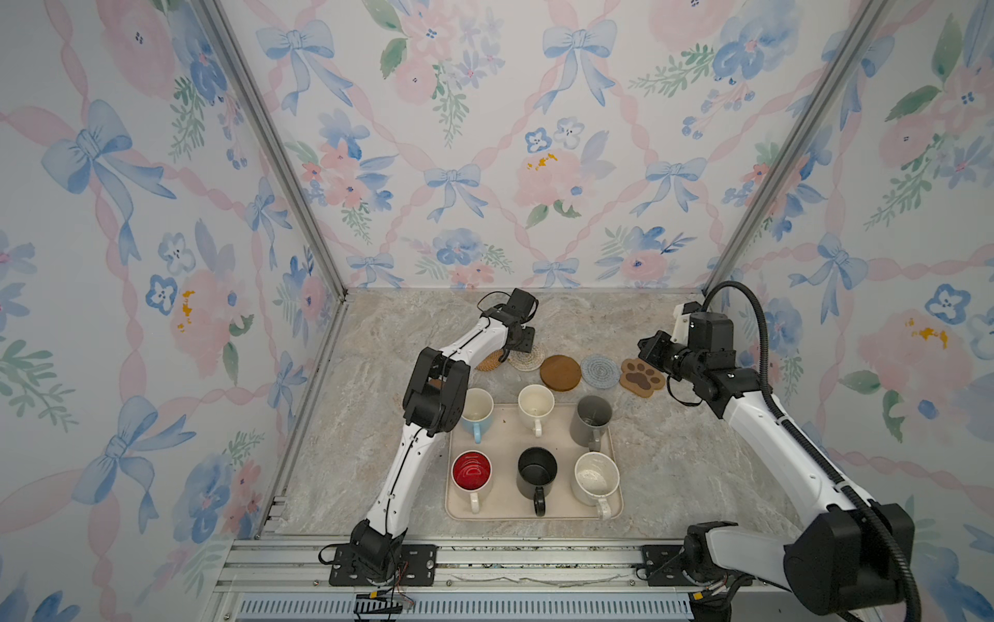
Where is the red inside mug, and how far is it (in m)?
(471, 469), 0.849 m
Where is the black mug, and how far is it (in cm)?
(536, 472), 86.0 cm
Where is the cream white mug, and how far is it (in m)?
(535, 401), 0.928 m
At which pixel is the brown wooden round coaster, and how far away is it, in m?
(560, 372), 1.042 m
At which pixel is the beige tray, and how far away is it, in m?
(502, 502), 0.833 m
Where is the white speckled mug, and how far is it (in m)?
(596, 476), 0.852 m
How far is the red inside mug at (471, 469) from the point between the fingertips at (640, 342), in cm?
46.2
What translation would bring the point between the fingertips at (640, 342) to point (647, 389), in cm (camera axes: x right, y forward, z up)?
7.6, 16.3, -12.7
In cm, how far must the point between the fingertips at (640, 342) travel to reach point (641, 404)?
22.4
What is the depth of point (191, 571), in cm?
67.6
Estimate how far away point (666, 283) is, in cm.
125.0
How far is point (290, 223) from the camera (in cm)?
99.3
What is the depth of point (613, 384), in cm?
101.6
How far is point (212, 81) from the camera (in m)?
0.730
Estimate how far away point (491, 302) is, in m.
1.204
